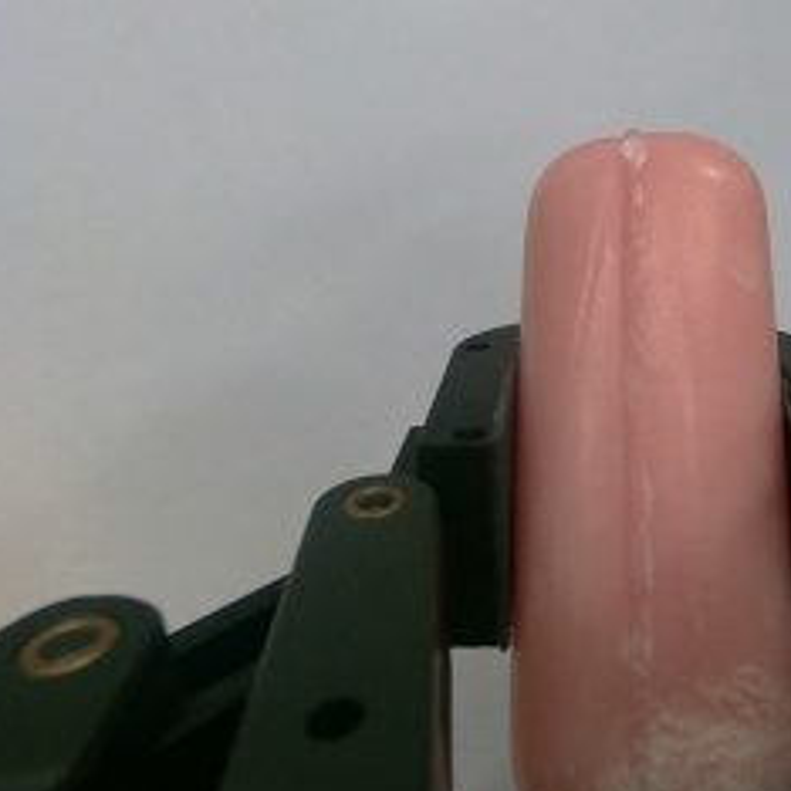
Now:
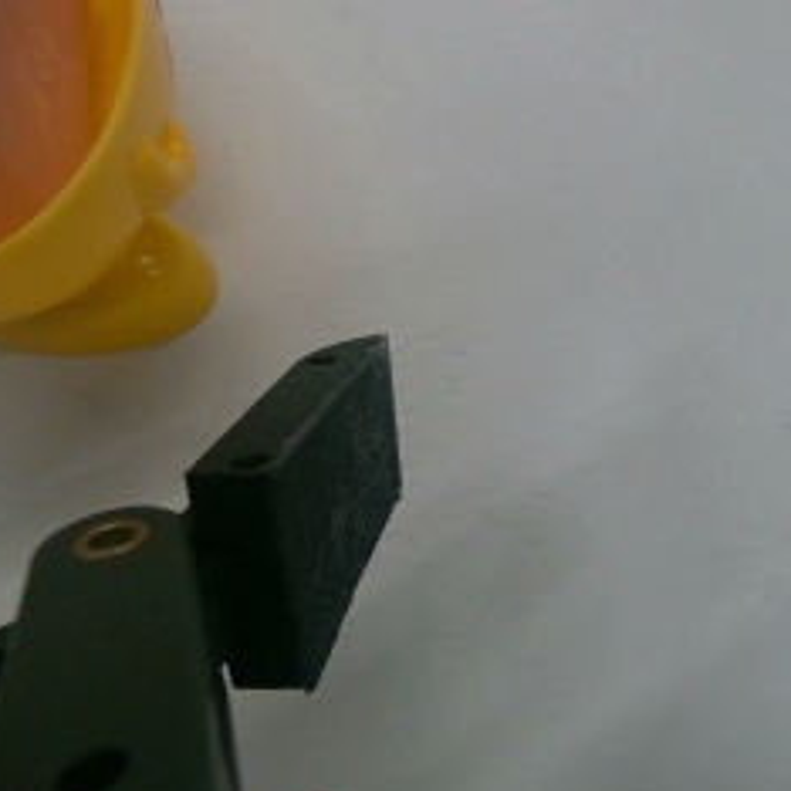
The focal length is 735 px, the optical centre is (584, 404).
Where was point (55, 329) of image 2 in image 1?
out of view
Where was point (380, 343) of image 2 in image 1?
moved
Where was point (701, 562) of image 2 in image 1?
out of view
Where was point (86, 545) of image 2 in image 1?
on the gripper
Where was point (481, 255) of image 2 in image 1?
hidden
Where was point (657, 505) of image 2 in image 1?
out of view
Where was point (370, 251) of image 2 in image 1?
hidden
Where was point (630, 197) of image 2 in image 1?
hidden
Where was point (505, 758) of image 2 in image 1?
out of view
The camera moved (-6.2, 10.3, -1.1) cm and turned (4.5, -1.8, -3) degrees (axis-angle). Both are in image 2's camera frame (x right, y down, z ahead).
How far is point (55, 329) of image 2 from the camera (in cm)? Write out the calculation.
Same point in image 1: out of view, so can't triangulate
Estimated depth ≈ 13.6 cm
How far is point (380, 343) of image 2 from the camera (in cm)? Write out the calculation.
Same point in image 1: it moved, so can't triangulate
Estimated depth ≈ 10.2 cm
